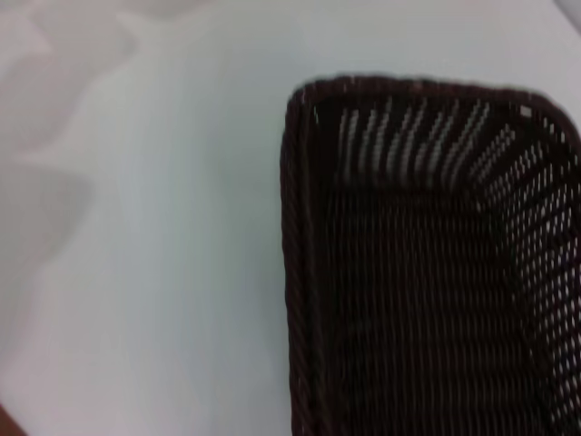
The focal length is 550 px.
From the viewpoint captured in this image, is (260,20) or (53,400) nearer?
(53,400)

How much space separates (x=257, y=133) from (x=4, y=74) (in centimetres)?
19.6

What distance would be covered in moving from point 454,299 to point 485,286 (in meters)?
0.030

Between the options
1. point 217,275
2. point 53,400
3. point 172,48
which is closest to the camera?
point 53,400

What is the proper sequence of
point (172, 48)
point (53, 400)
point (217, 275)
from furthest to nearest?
point (172, 48) → point (217, 275) → point (53, 400)

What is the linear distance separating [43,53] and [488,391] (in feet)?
1.353

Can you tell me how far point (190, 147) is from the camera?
16.50 inches

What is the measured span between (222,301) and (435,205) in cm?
17.4

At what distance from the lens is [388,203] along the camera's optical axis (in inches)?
15.98

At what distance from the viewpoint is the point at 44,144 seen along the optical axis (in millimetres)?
395

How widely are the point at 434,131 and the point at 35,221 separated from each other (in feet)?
0.892

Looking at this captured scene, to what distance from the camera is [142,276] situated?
14.01 inches

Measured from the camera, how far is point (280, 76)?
479 mm

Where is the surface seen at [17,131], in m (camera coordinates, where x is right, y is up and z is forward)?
(-0.200, 0.063, 0.397)

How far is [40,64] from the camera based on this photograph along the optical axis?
17.07 inches

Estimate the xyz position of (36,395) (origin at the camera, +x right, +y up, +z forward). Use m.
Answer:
(-0.144, -0.098, 0.307)

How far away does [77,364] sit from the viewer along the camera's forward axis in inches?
12.59

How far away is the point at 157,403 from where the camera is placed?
31.6 cm

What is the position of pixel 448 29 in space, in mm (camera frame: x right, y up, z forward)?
(153, 191, 559)

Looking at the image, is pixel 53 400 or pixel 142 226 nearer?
pixel 53 400

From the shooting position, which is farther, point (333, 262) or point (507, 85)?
point (507, 85)

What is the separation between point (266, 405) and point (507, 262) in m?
0.199

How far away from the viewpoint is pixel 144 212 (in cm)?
38.1
